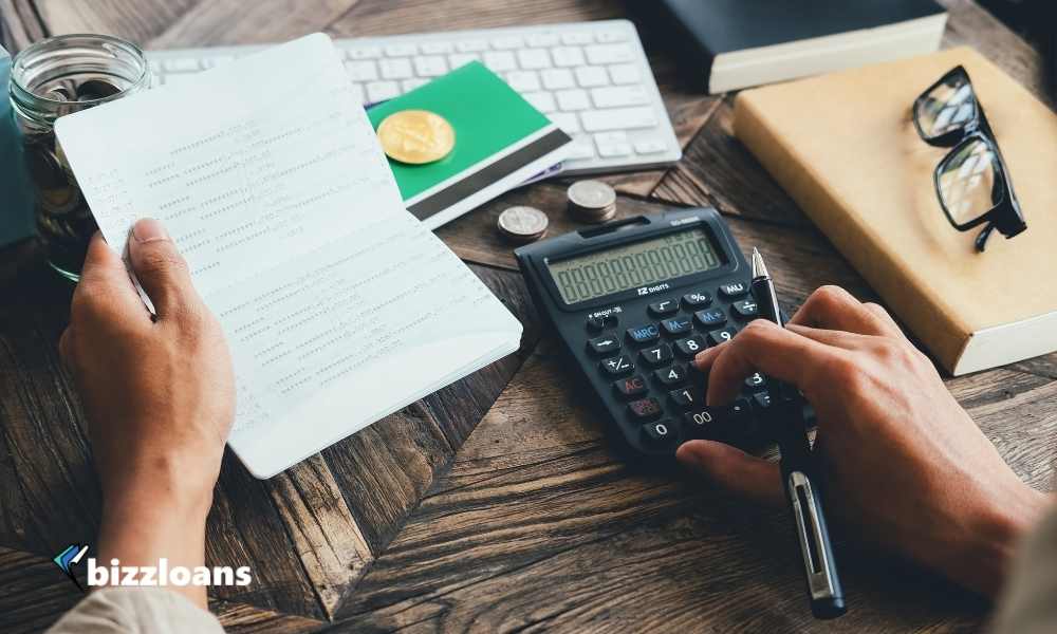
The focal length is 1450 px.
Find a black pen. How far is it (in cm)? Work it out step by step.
Location: (800, 470)
Edge pixels: (756, 252), (829, 616)
Apparent size = √((829 − 756)² + (616 − 252)²) = 371 px
True size ≈ 14.1 cm
Depth = focal length × true size ÷ apparent size = 1450 × 14.1 ÷ 371 = 55.1 cm
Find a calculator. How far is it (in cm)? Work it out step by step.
Location: (650, 323)
Edge pixels: (595, 228), (718, 440)
Apparent size = √((718 − 595)² + (440 − 228)²) = 245 px
True size ≈ 10.4 cm
Depth = focal length × true size ÷ apparent size = 1450 × 10.4 ÷ 245 = 61.6 cm
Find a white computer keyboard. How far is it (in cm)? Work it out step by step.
Location: (532, 62)
Edge pixels: (147, 54), (663, 105)
Apparent size = √((663 − 147)² + (105 − 54)²) = 519 px
True size ≈ 26.7 cm
Depth = focal length × true size ÷ apparent size = 1450 × 26.7 ÷ 519 = 74.6 cm
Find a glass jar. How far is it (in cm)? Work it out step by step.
Location: (54, 98)
Edge pixels: (50, 263), (79, 35)
Apparent size = √((79 − 50)² + (263 − 35)²) = 230 px
True size ≈ 9.7 cm
Depth = focal length × true size ÷ apparent size = 1450 × 9.7 ÷ 230 = 61.2 cm
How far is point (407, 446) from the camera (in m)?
0.586
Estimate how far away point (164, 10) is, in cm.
78.2
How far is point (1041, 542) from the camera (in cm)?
40.7
